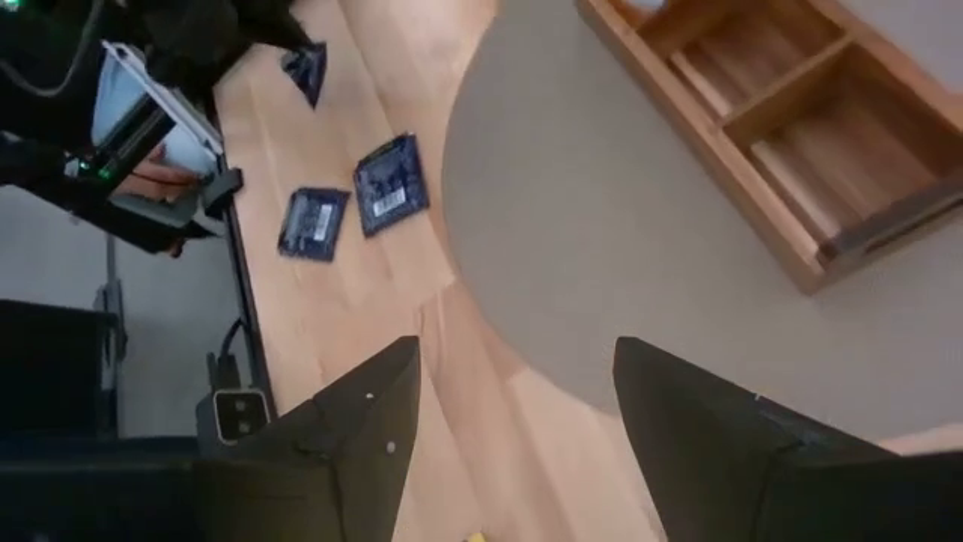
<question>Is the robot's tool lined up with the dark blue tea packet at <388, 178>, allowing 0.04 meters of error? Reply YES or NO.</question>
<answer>NO</answer>
